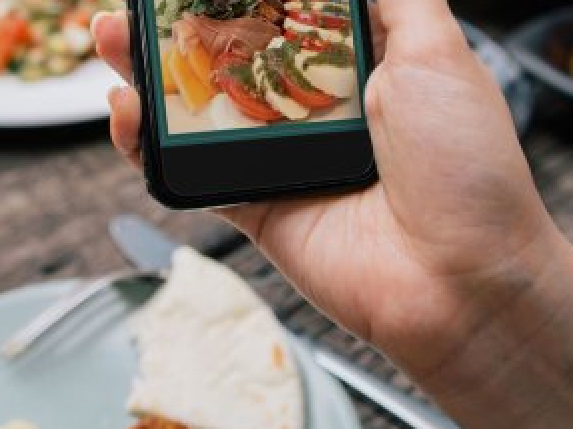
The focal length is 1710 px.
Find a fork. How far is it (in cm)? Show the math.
Location: (68, 310)
Endpoints: (0, 350), (162, 272)
Size in pixels = sqrt((162 - 0)^2 + (350 - 272)^2) = 180 px
Physical size: about 7.2 cm
Depth = focal length * physical size / size in pixels = 1710 * 7.2 / 180 = 68.4 cm
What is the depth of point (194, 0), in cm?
65.2
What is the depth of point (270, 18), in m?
0.658
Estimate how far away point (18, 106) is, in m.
0.793
